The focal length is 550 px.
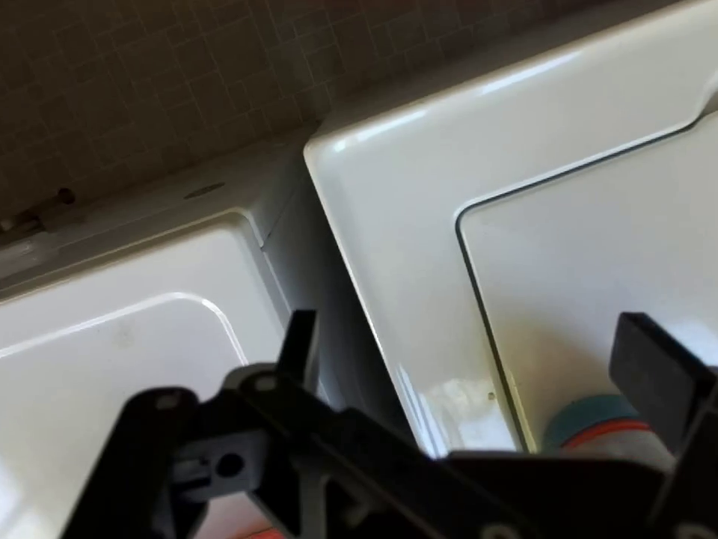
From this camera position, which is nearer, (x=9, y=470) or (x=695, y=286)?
(x=695, y=286)

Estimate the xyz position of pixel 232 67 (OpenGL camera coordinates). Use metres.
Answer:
(-0.281, 0.449, -1.225)

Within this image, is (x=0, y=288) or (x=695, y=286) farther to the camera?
(x=0, y=288)

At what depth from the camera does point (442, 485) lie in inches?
3.06

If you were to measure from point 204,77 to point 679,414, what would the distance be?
49.98 inches

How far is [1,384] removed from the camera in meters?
0.436

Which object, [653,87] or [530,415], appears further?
[530,415]

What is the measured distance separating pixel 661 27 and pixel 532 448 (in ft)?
1.071

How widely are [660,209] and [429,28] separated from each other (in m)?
0.941

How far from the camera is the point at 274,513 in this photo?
0.110 meters

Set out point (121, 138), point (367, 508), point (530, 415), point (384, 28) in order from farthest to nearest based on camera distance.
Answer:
point (121, 138), point (384, 28), point (530, 415), point (367, 508)

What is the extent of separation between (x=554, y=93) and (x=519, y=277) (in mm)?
131

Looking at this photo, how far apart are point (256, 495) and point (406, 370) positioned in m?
0.324

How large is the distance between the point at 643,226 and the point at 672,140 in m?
0.061

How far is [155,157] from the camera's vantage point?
1.297 m

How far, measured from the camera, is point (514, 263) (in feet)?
1.327

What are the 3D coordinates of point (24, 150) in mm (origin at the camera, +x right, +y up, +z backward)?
(-783, 277, -1287)

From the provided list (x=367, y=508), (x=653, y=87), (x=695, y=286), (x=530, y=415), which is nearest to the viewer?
(x=367, y=508)

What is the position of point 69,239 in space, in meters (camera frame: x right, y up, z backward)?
(-0.329, 0.034, -0.626)

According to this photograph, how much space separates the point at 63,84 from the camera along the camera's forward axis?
1.237 metres

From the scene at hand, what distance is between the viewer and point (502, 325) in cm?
42.1

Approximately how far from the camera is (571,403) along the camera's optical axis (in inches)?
17.42

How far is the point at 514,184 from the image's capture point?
387 mm
